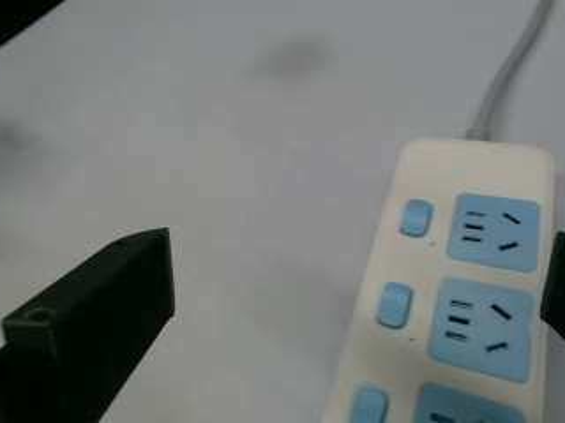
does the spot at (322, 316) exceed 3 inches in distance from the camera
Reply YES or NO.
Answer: YES
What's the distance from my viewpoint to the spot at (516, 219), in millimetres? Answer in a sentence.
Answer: Looking through the camera, the spot at (516, 219) is about 152 millimetres away.
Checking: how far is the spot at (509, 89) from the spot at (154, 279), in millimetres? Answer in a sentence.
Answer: A straight line from the spot at (509, 89) to the spot at (154, 279) would be 233 millimetres long.
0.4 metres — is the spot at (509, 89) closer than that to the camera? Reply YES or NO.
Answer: YES
